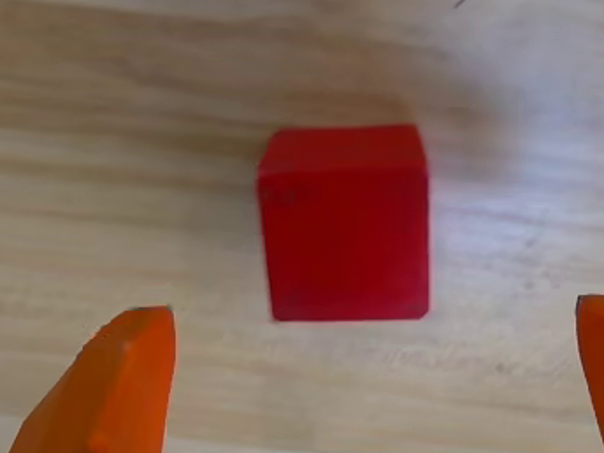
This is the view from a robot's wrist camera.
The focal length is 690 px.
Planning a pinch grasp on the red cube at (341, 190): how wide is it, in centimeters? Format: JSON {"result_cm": 3.8}
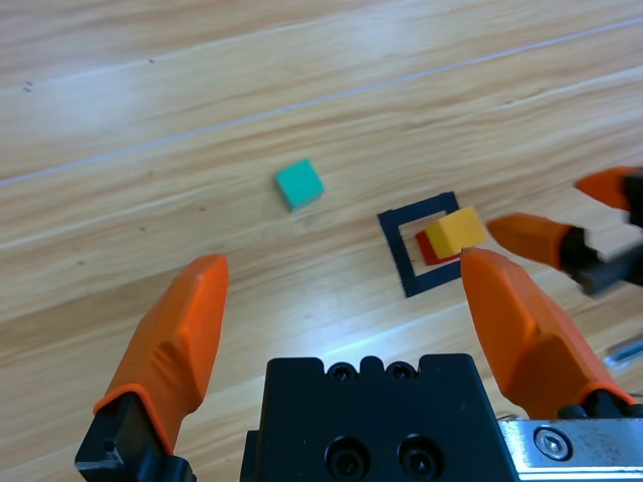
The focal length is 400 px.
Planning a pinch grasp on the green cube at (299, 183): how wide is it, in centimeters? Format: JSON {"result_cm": 4.2}
